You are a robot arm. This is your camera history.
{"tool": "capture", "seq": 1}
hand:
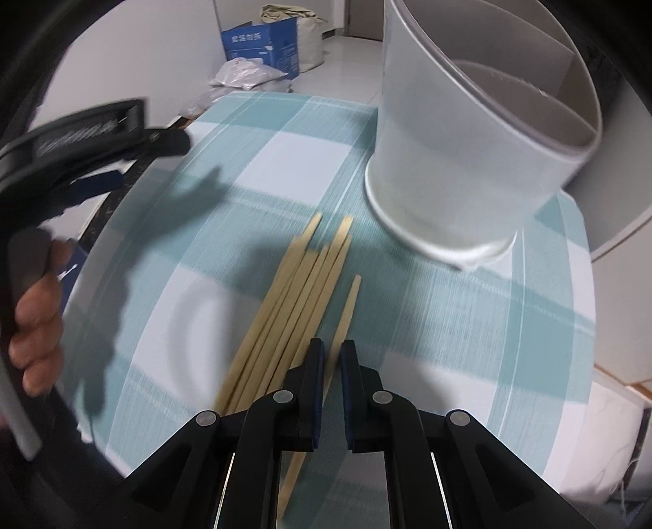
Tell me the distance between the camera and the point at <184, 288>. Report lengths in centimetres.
Estimated at 13.6 cm.
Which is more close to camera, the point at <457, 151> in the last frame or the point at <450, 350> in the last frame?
The point at <457, 151> in the last frame, by the look of it.
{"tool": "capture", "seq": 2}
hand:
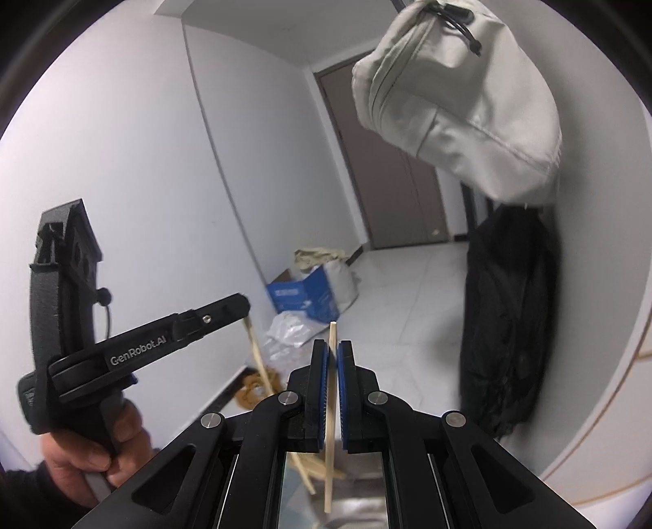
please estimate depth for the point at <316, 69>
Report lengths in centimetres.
183.2 cm, roughly.
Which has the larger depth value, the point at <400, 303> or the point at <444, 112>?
The point at <400, 303> sits farther back.
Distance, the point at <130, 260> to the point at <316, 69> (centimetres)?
Somewhere around 237.8 cm.
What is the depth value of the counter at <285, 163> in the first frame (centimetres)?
Depth: 17.5 cm.
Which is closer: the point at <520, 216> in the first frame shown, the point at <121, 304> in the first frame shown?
The closer one is the point at <520, 216> in the first frame shown.
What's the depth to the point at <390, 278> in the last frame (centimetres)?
190.2 cm.
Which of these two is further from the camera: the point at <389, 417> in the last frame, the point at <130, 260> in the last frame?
The farther one is the point at <130, 260> in the last frame.
